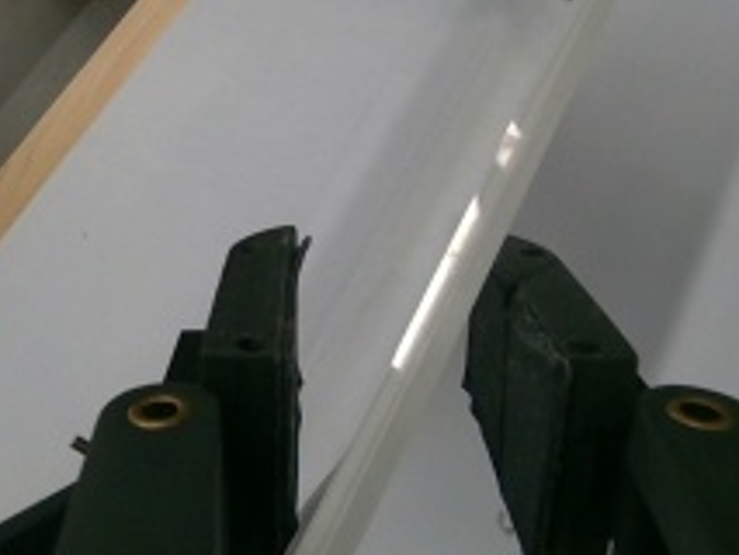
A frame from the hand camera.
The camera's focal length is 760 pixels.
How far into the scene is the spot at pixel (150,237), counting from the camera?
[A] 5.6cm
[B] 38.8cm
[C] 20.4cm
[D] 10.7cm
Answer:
[B]
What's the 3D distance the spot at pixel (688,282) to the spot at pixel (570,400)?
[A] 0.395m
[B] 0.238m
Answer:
[B]
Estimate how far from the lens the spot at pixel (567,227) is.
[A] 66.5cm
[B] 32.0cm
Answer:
[B]
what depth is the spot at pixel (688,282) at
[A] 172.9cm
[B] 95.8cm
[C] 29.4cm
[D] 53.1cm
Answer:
[C]
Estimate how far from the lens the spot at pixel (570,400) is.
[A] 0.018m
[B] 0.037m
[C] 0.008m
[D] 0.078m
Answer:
[D]
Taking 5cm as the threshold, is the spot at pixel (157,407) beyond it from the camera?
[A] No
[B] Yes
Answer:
[B]
